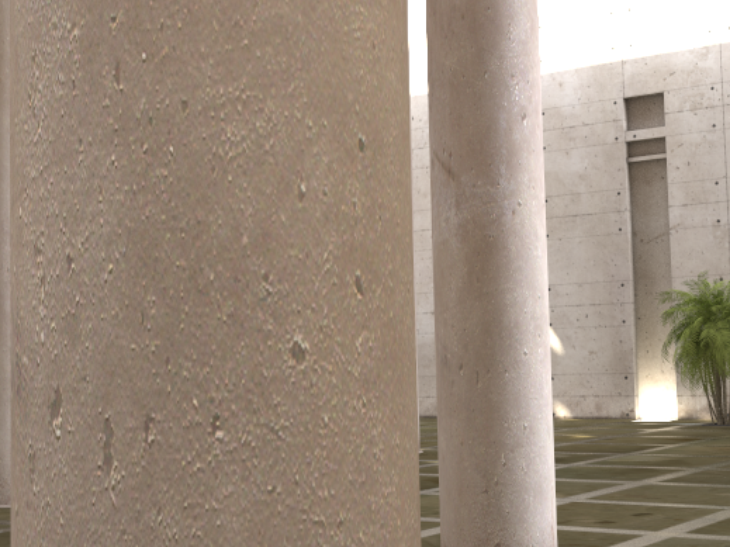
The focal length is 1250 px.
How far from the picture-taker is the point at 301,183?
2194 millimetres

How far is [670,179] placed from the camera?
27.8 metres

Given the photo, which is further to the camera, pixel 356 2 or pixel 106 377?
pixel 356 2

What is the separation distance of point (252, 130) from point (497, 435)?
6302 mm

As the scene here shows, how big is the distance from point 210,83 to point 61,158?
306mm

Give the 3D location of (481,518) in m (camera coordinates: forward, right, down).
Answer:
(8.23, 0.77, 1.61)

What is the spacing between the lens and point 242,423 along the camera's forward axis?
2.13 meters

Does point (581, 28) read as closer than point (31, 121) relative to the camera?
No

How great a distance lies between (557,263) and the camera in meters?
29.4

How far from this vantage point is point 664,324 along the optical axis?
83.1 ft

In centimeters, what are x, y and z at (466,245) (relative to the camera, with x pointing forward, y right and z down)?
(838, 68, -19)

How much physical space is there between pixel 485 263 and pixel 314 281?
6190 millimetres

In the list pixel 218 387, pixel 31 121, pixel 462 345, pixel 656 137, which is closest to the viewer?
pixel 218 387

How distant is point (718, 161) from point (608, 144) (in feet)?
8.82

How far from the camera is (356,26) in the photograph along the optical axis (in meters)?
2.30

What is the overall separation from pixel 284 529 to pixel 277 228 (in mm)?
517

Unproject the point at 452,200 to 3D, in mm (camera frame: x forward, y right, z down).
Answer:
(8457, 593, -497)

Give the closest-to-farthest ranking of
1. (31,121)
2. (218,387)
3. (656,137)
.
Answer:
(218,387)
(31,121)
(656,137)

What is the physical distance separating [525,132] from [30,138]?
643cm

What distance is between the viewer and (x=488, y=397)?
8263 mm

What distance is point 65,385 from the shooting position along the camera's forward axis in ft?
7.20

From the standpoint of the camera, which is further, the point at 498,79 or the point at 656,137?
the point at 656,137

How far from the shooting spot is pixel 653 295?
28151 mm
